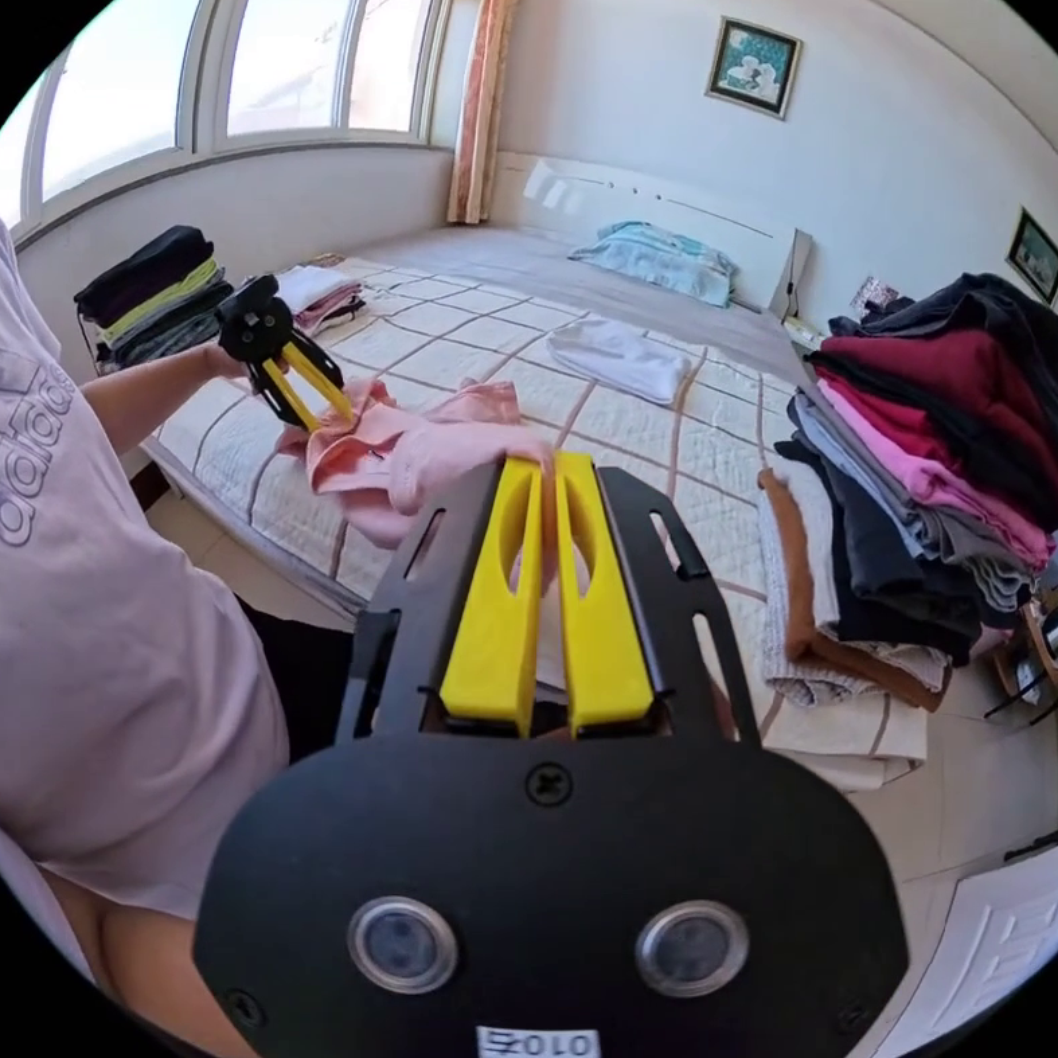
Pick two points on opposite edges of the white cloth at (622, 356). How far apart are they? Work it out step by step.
True size ≈ 33.4 cm
Edges: (554, 331), (683, 379)
Apparent size = √((683 − 554)² + (379 − 331)²) = 138 px
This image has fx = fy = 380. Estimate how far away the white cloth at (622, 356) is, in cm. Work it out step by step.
Depth = focal length × true size / apparent size = 380 × 33.4 / 138 = 92.0 cm
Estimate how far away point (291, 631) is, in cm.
43.4
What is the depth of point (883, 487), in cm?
30.3
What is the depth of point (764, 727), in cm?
39.2
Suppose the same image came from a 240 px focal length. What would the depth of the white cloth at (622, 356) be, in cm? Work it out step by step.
Depth = focal length × true size / apparent size = 240 × 33.4 / 138 = 58.1 cm
